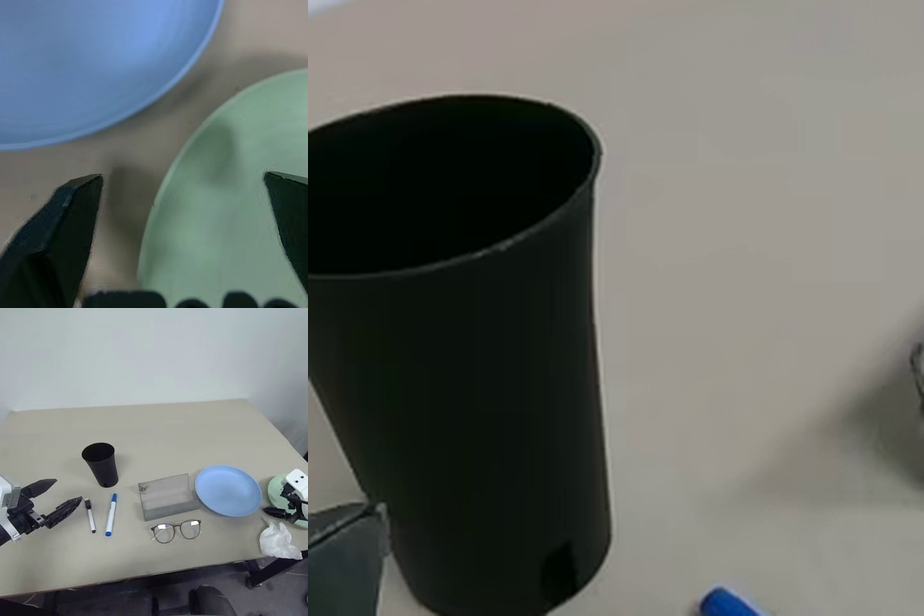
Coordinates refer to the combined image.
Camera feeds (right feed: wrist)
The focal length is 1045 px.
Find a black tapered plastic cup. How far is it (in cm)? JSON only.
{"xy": [440, 341], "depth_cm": 19.6}
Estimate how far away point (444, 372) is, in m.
0.201
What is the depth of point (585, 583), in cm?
25.9
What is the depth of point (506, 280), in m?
0.193
